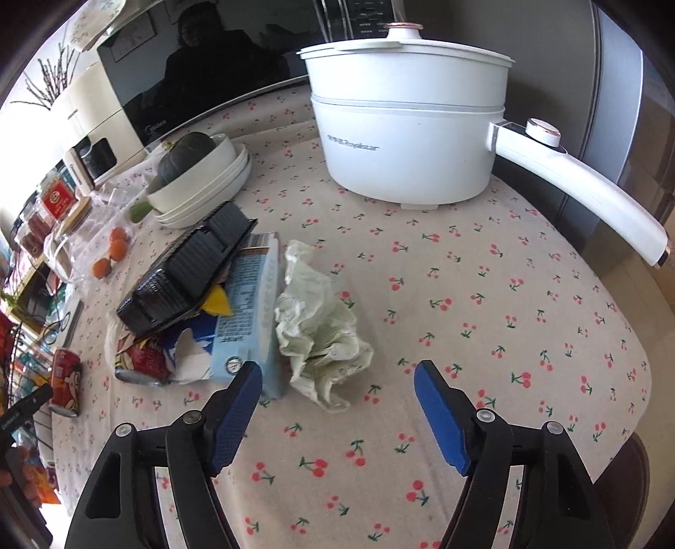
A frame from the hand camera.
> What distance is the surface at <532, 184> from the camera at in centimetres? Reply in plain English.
30.6 cm, roughly.
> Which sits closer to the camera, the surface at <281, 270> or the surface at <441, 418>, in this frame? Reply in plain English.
Pretty sure it's the surface at <441, 418>.
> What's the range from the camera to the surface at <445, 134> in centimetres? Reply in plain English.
About 17.9 cm.
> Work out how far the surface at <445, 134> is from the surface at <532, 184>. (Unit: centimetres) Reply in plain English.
Close to 25.9 cm.
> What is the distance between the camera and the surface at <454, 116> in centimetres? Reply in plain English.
I'd say 16.3 cm.
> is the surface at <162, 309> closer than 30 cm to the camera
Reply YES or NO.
YES.
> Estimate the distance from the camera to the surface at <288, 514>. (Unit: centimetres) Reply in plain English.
About 11.9 cm from the camera.
